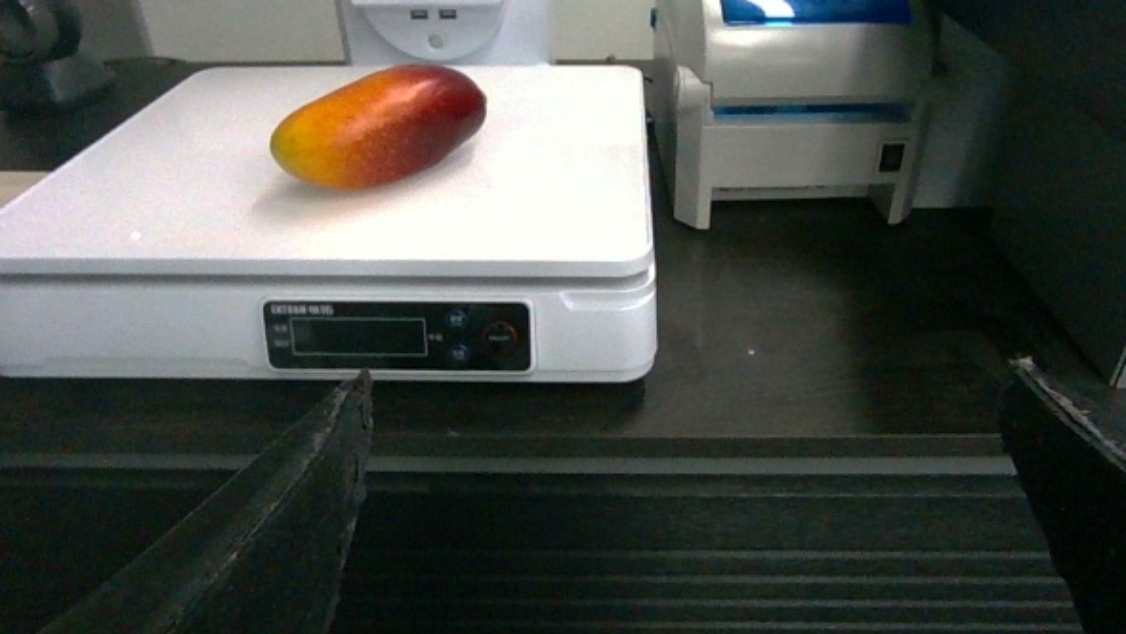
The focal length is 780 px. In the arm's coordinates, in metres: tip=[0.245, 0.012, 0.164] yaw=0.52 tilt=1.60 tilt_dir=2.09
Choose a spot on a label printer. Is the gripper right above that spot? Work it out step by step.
Label printer: pixel (800, 77)
Spot straight below the gripper: below the picture
Error right in the picture: about 0.110 m
Error up in the picture: about 0.410 m
Picture right, in the arm's axes = (cos(yaw), sin(yaw)) = (cos(0.52), sin(0.52)) = (0.868, 0.497)
Picture up, in the arm's axes = (-sin(yaw), cos(yaw)) = (-0.497, 0.868)
Move = error right * picture right + error up * picture up = 0.110 * (0.868, 0.497) + 0.410 * (-0.497, 0.868) = (-0.108, 0.411) m
New position = tip + move = (0.245, 0.012) + (-0.108, 0.411) = (0.137, 0.423) m
Length of the move = sqrt((-0.108)^2 + 0.411^2) = 0.425 m
Lined up (within 0.02 m)? 0.425 >= 0.02, so no
